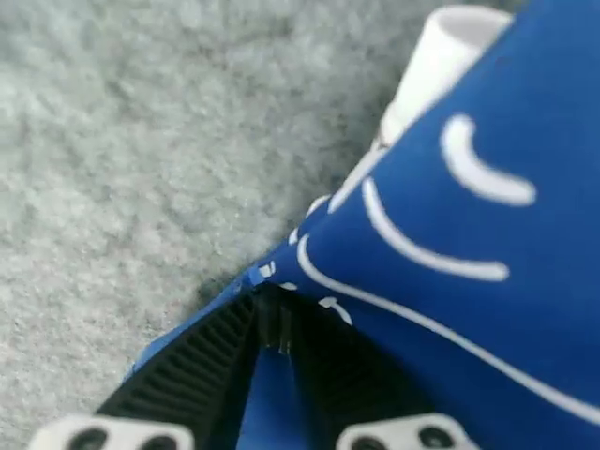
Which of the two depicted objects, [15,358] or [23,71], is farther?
[15,358]

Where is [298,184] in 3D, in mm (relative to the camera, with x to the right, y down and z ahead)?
(-2, -10, 99)

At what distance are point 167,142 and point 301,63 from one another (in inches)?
1.46

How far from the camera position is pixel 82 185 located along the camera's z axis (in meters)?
0.110

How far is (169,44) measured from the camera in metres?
0.084

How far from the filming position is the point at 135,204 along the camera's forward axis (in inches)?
4.38

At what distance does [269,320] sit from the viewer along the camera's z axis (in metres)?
0.118

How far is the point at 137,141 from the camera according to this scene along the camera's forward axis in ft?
0.324

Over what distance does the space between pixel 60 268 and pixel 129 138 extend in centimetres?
6.0

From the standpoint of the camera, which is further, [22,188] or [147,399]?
[22,188]

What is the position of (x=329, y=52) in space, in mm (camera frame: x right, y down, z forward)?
(4, -33, 80)

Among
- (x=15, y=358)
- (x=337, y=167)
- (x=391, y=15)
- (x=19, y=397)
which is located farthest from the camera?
(x=19, y=397)

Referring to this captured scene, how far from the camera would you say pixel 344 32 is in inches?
3.05

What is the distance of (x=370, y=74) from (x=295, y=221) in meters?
0.040

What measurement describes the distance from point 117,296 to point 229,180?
0.212 feet

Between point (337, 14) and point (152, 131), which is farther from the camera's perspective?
point (152, 131)

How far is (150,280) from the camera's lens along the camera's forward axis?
0.129 metres

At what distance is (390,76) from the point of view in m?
0.081

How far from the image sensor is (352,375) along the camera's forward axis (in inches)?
3.53

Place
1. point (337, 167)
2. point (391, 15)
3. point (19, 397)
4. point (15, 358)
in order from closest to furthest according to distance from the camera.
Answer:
point (391, 15) < point (337, 167) < point (15, 358) < point (19, 397)

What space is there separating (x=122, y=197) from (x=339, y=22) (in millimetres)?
70

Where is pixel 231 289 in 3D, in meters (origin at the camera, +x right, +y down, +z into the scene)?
(-0.023, 0.018, 0.123)
